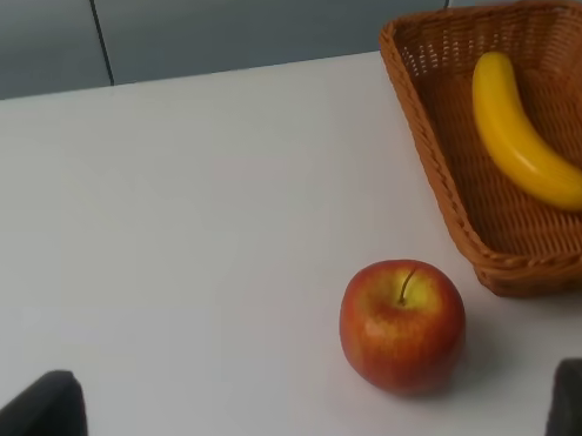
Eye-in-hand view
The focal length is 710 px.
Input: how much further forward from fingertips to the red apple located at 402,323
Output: ~25.8cm
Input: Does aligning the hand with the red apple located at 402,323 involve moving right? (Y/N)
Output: Y
